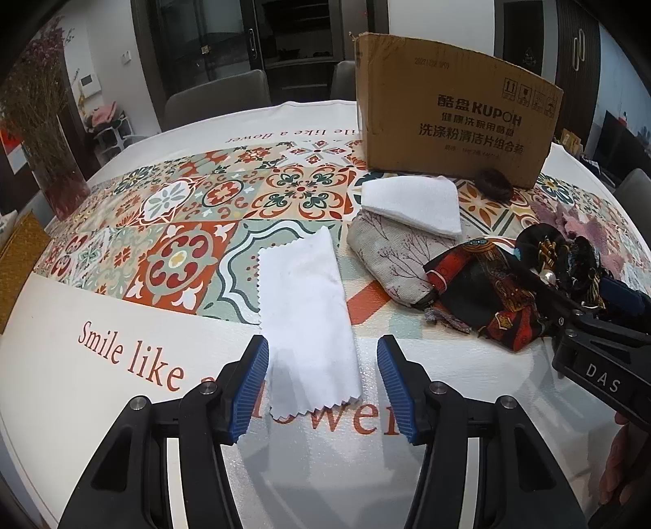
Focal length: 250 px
The folded white towel near <411, 203> is at a depth of sixteen centimetres.
The surface at <345, 371> has a depth from the camera of thirteen centimetres.
The distance separating the surface at <150, 175> and the grey branch-print pouch near <390, 256> is roughly forty-three centimetres.
Depth-wise, of the surface at <202, 353> and the surface at <330, 259>, the nearer is the surface at <202, 353>.
Along the camera's viewing axis, the grey branch-print pouch near <390, 256> is sixteen centimetres out.
